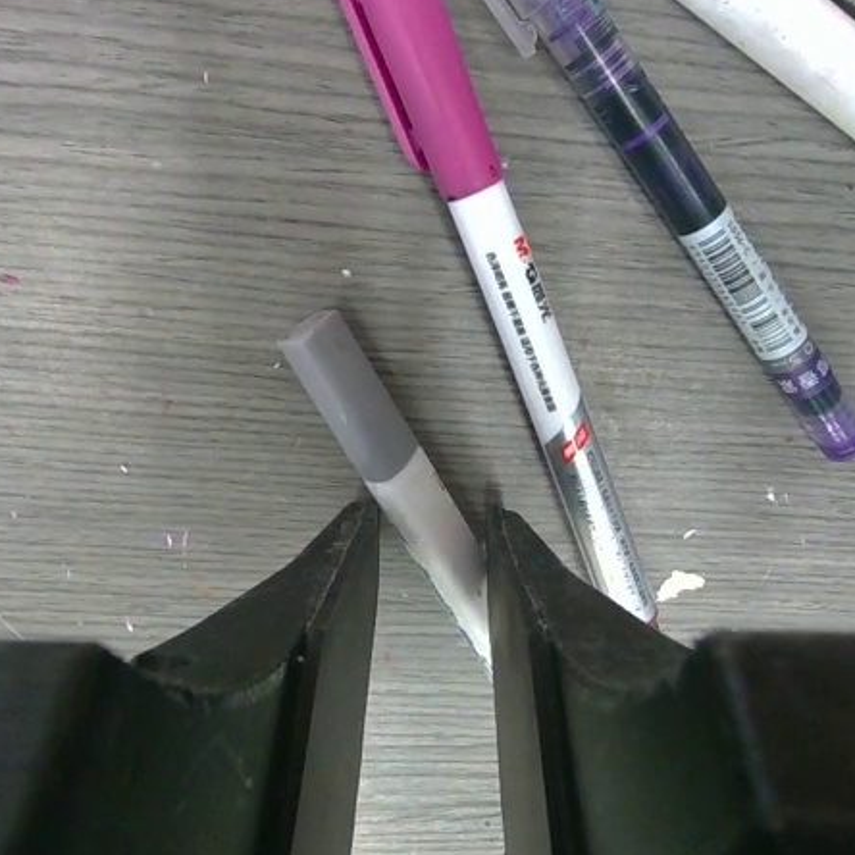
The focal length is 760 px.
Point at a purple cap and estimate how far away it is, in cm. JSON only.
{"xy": [393, 8], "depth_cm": 10.9}
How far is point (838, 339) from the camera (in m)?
0.147
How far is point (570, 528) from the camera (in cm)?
15.7
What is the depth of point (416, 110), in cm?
11.6
